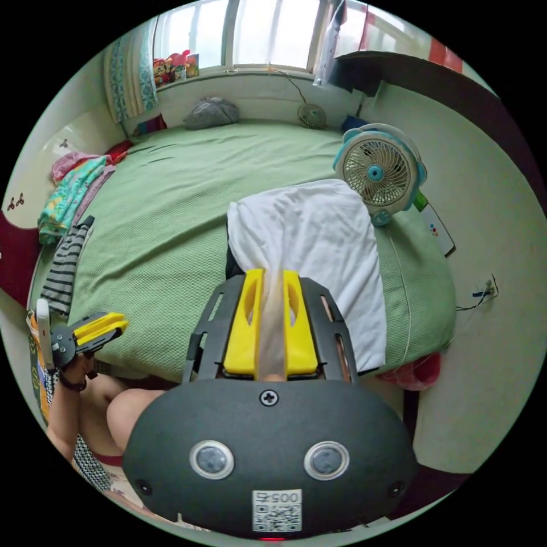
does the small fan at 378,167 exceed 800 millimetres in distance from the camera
no
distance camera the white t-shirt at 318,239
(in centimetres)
The depth is 27.0 centimetres.
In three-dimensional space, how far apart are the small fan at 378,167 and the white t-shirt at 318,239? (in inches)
14.2 inches
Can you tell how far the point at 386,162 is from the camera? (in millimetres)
Approximately 334 millimetres.
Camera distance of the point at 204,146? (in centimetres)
67.6 centimetres.
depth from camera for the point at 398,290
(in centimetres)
Close to 38.6 centimetres.
